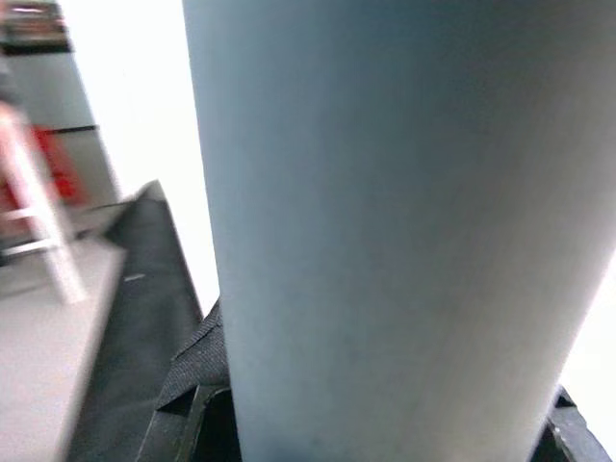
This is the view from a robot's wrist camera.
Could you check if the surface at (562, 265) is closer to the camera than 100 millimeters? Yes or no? yes
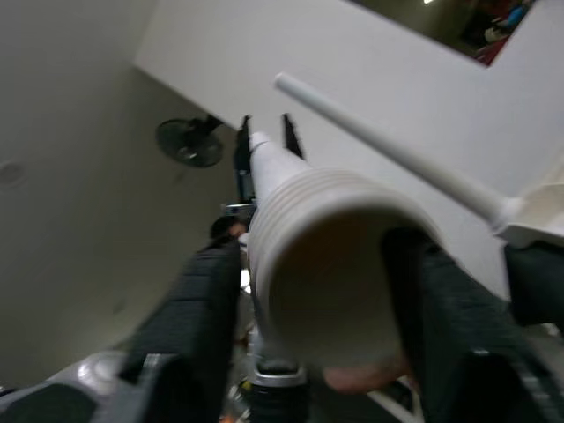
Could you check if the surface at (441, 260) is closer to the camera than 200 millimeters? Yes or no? yes
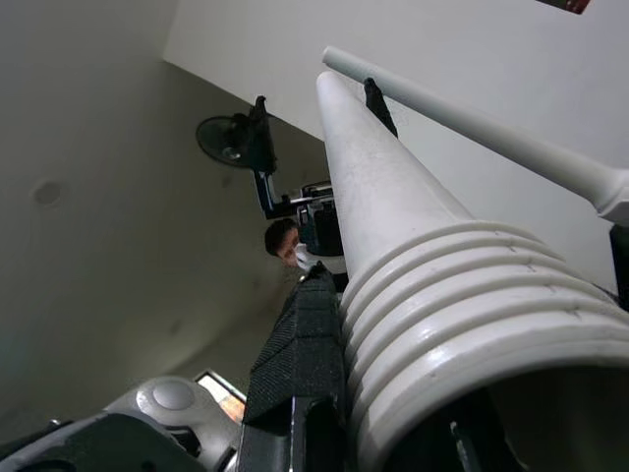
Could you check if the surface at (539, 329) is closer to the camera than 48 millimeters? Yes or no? no
